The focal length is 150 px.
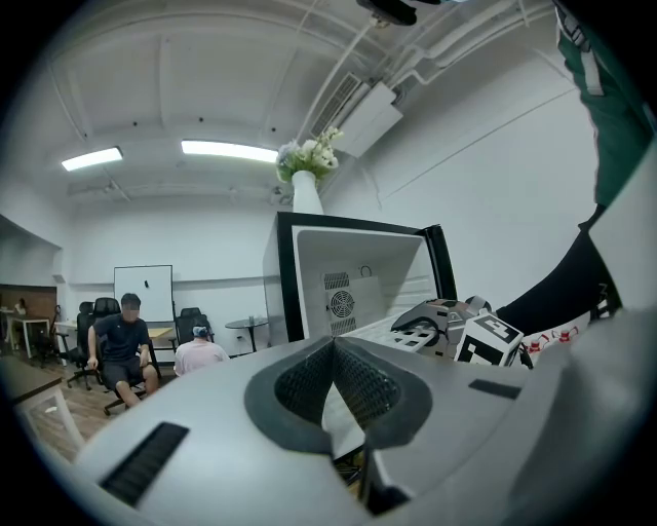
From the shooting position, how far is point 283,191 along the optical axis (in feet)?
9.277

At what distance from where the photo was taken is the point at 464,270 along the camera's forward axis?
1173mm

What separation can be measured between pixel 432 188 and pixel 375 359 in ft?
6.179

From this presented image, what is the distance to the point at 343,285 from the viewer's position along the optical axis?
1.588 ft

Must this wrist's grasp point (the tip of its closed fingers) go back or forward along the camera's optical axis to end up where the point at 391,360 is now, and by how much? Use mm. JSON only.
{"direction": "back", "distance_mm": 38}

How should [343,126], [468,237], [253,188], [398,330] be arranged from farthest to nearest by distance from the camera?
1. [253,188]
2. [343,126]
3. [468,237]
4. [398,330]

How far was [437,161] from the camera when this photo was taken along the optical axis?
1.288 metres

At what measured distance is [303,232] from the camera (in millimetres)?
239

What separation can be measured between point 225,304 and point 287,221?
2.902m

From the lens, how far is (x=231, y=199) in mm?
2567

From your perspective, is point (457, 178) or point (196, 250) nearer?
point (457, 178)

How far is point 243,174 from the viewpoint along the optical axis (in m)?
2.358

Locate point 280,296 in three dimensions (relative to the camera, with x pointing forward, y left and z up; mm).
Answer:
(207, 68, -49)

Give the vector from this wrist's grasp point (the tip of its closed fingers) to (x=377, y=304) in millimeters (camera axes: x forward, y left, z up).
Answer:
(412, -159, -100)

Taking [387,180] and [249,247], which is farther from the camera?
[249,247]

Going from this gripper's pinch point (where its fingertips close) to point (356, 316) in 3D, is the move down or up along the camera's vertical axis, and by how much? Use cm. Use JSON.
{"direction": "down", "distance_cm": 12.3}

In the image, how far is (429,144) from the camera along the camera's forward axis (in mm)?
1318

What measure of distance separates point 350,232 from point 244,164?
9.448 feet

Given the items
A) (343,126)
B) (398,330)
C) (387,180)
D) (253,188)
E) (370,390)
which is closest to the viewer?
(370,390)

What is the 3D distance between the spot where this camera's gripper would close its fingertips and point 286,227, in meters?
0.166

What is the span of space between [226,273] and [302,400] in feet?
9.748

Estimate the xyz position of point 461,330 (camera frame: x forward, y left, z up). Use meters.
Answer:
(0.149, -0.163, -0.086)

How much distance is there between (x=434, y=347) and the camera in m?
0.195

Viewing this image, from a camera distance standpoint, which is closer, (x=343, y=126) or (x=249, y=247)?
(x=343, y=126)

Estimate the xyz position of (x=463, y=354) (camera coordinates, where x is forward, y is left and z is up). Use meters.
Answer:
(0.136, -0.161, -0.113)

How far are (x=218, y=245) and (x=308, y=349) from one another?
308.8 centimetres

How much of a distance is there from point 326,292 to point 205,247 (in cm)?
287.3
